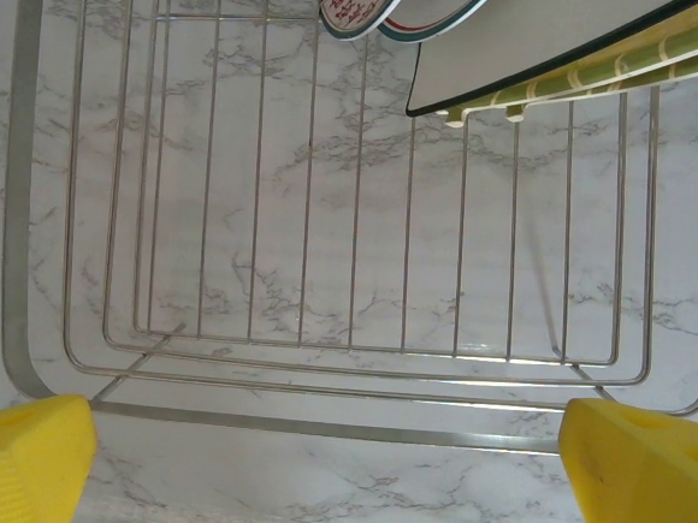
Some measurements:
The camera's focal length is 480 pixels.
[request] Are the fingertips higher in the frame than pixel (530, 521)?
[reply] Yes.
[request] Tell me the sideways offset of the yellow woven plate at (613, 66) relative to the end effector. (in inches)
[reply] Estimate: 4.5in right.
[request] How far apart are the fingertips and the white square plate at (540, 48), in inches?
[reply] 6.8in, roughly.
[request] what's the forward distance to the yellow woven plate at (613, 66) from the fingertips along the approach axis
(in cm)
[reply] 13.0cm from the fingertips.
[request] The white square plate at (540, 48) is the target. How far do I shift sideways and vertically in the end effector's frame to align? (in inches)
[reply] Move the gripper 3.4in right and 2.5in up.
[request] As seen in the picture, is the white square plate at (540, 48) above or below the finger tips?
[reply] The white square plate at (540, 48) appears above the finger tips in the picture.
